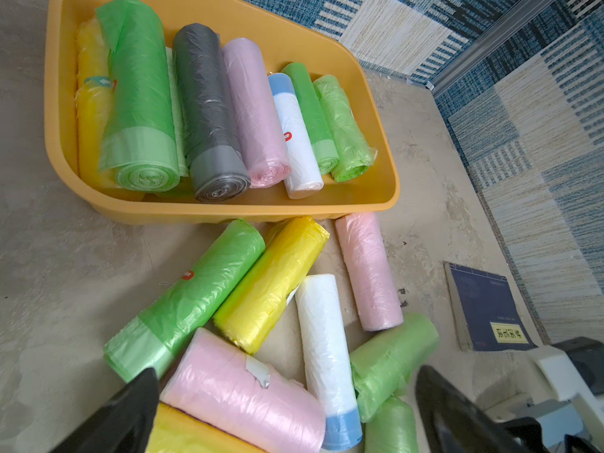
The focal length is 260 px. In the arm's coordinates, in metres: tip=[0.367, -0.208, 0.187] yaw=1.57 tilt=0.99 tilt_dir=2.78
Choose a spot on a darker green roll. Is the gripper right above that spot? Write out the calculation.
Darker green roll: at (190, 289)
Going straight down, the gripper lands at: (211, 366)
Offset right in the picture ≈ -0.020 m
Offset up in the picture ≈ 0.053 m
Picture right, in the arm's axes = (cos(yaw), sin(yaw)) = (cos(1.57), sin(1.57)) = (0.001, 1.000)
Picture up, in the arm's axes = (-sin(yaw), cos(yaw)) = (-1.000, 0.001)
Move = offset right × picture right + offset up × picture up = -0.020 × (0.001, 1.000) + 0.053 × (-1.000, 0.001) = (-0.053, -0.020) m
Goal = tip + move = (0.367, -0.208) + (-0.053, -0.020) = (0.314, -0.228) m
Length of the move = √((-0.053)² + (-0.020)²) = 0.057 m
Lined up (within 0.02 m)? 0.057 ≥ 0.02, so no
